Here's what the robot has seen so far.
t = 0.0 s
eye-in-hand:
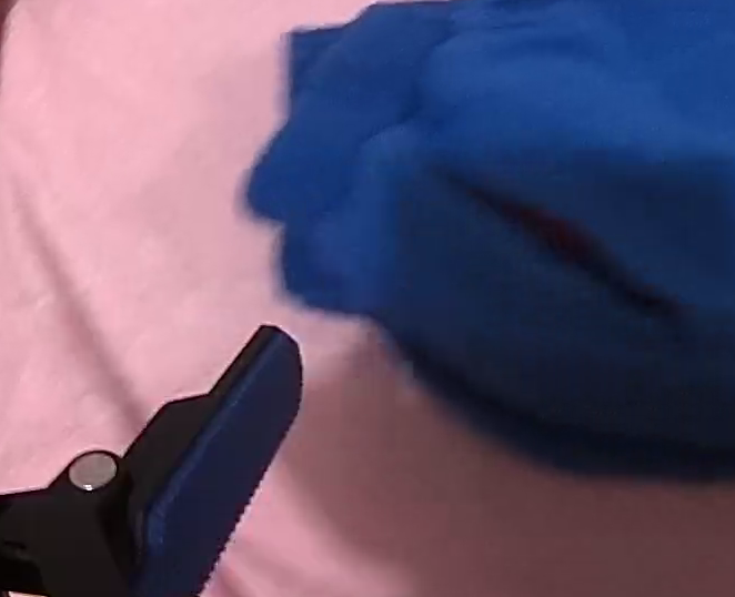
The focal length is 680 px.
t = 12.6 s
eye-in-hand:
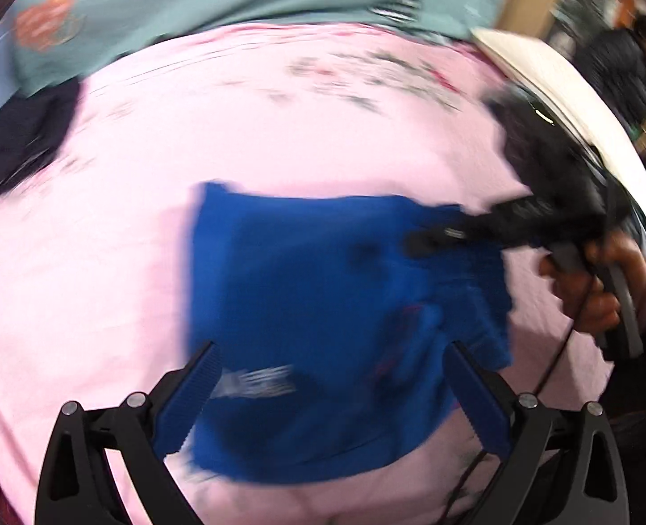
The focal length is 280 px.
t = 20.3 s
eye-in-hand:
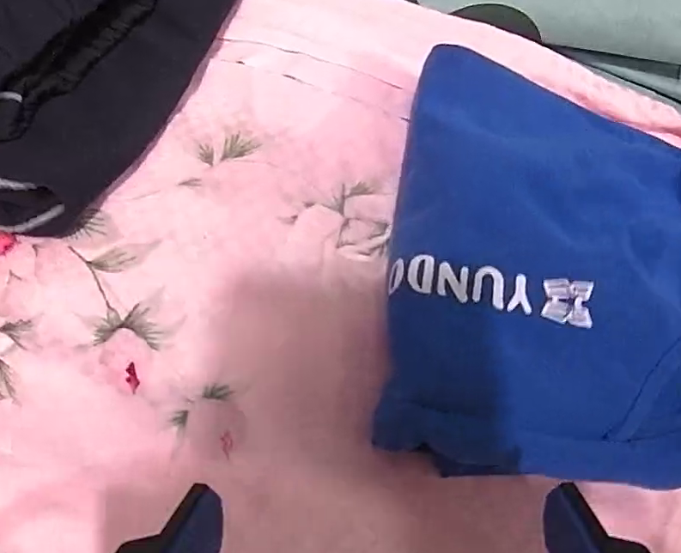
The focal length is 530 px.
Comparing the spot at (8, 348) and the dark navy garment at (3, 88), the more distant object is the dark navy garment at (3, 88).
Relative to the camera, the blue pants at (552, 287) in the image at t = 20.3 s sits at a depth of 18 centimetres.
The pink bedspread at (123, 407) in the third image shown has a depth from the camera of 16 centimetres.
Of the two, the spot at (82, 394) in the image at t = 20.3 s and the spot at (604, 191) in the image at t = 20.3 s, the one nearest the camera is the spot at (82, 394) in the image at t = 20.3 s.
